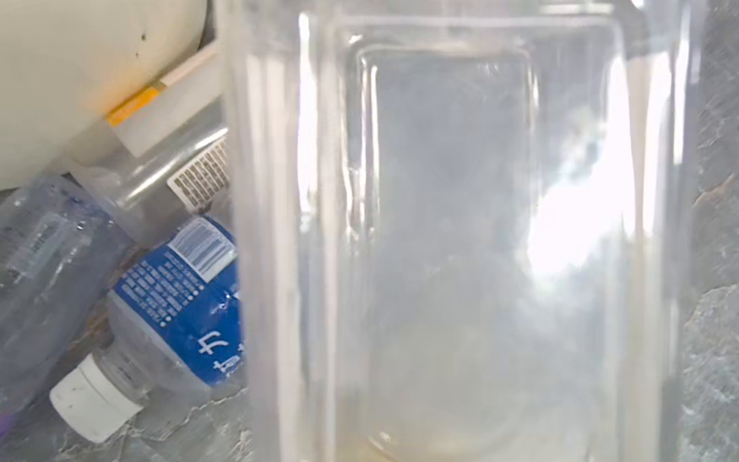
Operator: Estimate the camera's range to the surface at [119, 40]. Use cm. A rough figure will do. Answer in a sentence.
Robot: From the viewpoint of this photo, the surface at [119, 40] is 26 centimeters away.
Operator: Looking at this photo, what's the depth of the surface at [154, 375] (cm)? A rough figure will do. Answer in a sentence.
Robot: The distance between the camera and the surface at [154, 375] comes out to 26 centimeters.
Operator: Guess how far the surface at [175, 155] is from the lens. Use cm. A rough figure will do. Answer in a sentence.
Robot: From where the picture was taken, the surface at [175, 155] is about 28 centimeters away.
